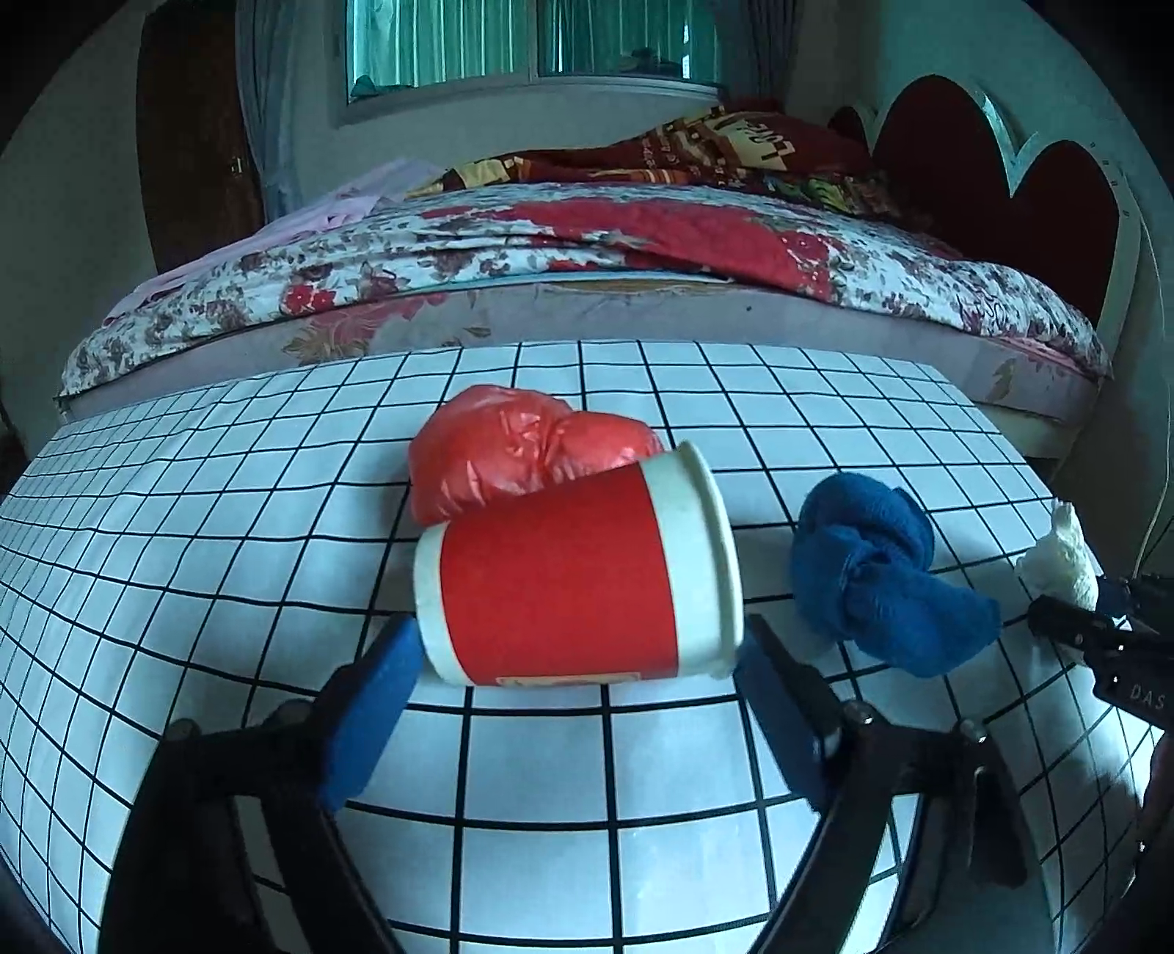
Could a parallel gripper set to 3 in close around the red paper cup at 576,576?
yes

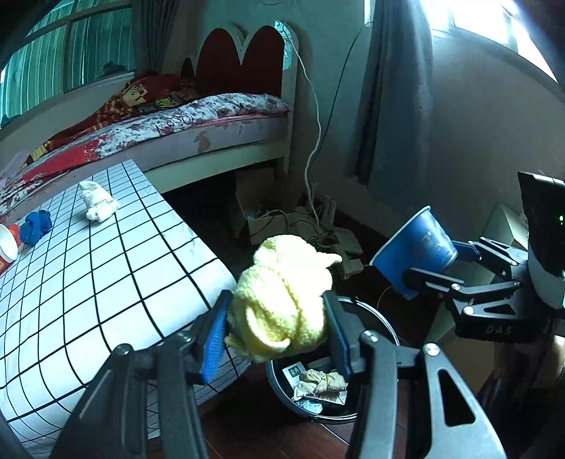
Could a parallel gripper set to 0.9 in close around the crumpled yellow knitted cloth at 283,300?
no

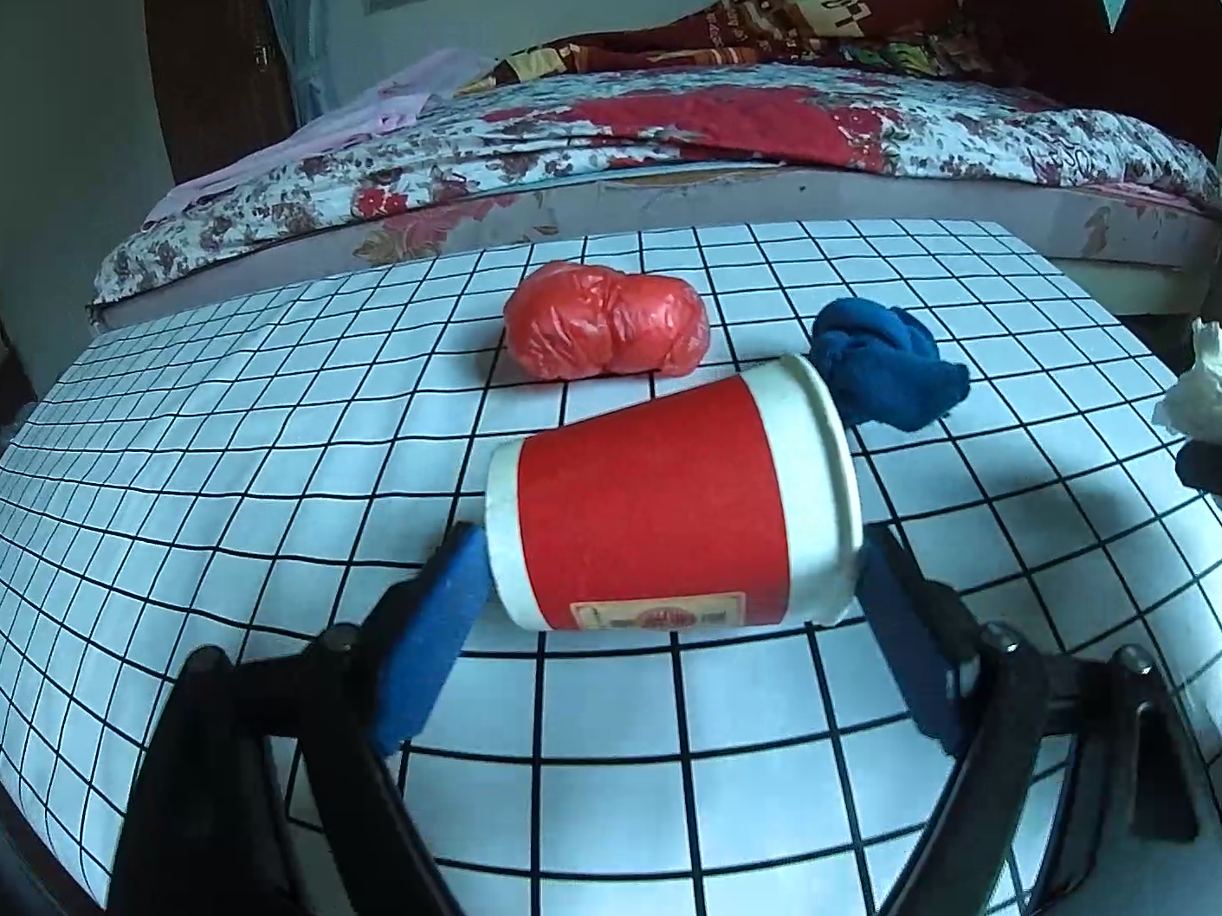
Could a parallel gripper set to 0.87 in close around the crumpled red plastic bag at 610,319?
no

